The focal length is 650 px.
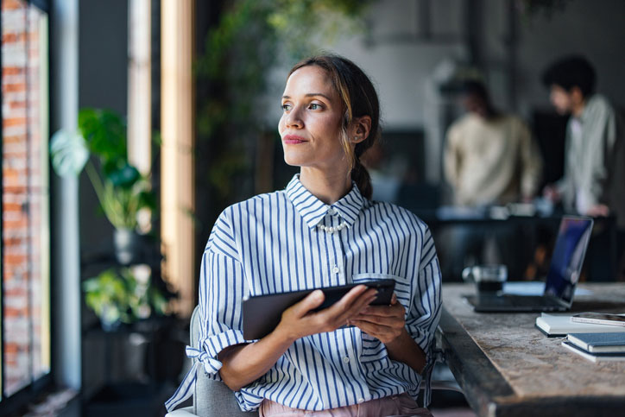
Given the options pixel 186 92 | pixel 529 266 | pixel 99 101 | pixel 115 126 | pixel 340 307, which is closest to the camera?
pixel 340 307

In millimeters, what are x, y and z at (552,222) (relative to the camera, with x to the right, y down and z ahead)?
(1079, 62, 2912)

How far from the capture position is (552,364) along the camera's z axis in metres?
1.06

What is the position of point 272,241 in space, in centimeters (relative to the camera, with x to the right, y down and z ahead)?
(-8, 6, 127)

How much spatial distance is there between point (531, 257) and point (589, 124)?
1017 mm

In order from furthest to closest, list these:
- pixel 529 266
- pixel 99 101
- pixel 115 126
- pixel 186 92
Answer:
1. pixel 186 92
2. pixel 529 266
3. pixel 99 101
4. pixel 115 126

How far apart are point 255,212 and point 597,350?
2.21 feet

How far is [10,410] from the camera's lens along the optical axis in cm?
237

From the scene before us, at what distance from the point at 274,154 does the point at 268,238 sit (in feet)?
16.5

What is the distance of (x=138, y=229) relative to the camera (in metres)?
2.92

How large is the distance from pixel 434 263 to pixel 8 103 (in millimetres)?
1961

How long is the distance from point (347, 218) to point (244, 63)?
175 inches

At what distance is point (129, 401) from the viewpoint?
271 cm

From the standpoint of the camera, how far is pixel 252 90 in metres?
5.48

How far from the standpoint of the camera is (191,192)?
16.1 feet

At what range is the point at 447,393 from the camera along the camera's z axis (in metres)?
3.10

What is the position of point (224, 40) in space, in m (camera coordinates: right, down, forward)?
(-0.67, -1.28, 4.91)

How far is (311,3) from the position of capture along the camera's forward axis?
18.8 ft

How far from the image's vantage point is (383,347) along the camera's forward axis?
4.22 ft

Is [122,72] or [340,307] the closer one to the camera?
[340,307]

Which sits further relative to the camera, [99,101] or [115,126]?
[99,101]

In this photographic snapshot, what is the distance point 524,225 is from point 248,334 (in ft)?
11.0

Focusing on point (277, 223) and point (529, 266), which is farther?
point (529, 266)
